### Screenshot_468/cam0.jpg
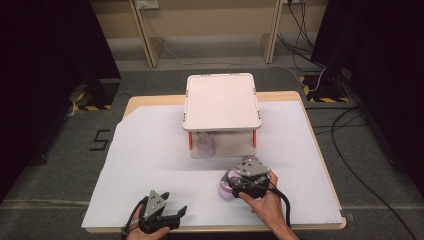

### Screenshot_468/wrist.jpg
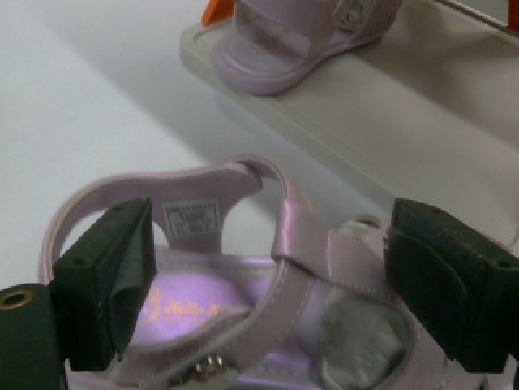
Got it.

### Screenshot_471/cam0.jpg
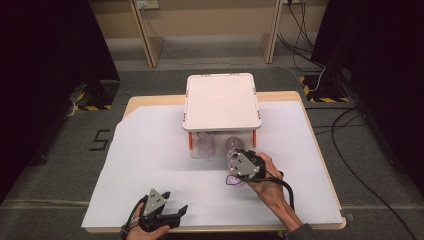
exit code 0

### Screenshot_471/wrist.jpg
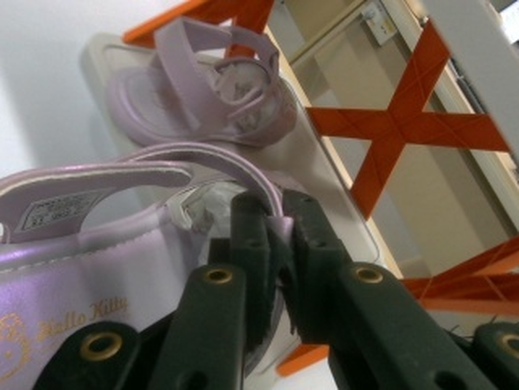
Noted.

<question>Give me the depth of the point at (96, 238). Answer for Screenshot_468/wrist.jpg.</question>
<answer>7.2 cm from the camera.</answer>
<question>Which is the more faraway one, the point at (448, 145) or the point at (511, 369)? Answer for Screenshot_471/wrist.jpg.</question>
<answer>It's the point at (448, 145).</answer>
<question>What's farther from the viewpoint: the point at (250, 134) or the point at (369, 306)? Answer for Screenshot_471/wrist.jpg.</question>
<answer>Farther: the point at (250, 134)</answer>
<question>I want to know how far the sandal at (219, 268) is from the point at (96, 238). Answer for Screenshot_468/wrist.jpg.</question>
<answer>Best guess: 7.3 cm.</answer>
